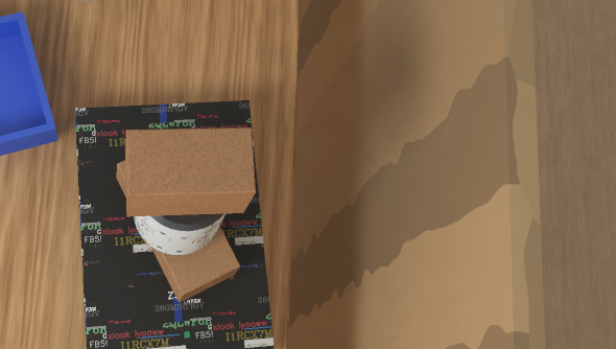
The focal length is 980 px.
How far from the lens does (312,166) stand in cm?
131.5

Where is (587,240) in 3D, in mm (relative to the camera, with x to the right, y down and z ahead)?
(506, 120, 1812)

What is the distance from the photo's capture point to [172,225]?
722 millimetres

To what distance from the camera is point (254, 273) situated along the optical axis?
34.93 inches

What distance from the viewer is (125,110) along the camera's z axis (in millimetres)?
903

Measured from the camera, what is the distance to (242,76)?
37.96 inches

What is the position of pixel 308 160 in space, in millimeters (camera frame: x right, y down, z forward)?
(1, -19, 1350)

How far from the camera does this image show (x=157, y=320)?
2.821 ft

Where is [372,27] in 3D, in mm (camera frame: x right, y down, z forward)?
(68, -155, 1038)

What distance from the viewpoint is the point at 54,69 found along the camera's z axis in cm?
92.9

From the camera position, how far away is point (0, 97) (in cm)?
90.9

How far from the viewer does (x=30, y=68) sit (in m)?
0.92
